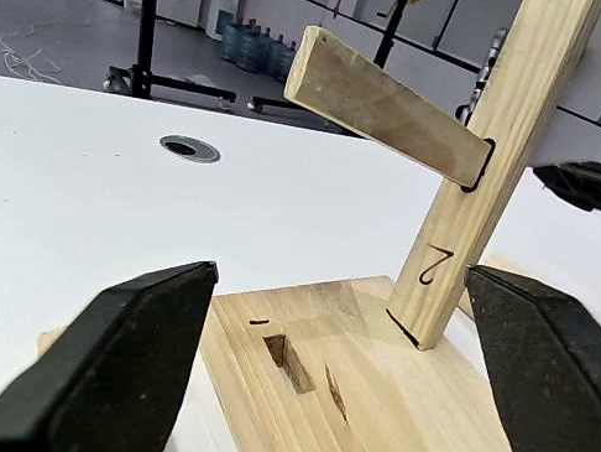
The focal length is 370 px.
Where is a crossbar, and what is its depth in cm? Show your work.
Pixel: (381, 104)
Endpoints: (373, 140), (402, 84)
Span in the image = √((402 - 373)² + (140 - 84)²) = 63 px
Actual span ≈ 2.4 cm
Distance = focal length · actual span / span in the image = 370 · 2.4 / 63 = 14.1 cm
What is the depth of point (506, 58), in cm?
20.1
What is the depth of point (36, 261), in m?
0.21
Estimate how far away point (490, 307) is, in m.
0.09
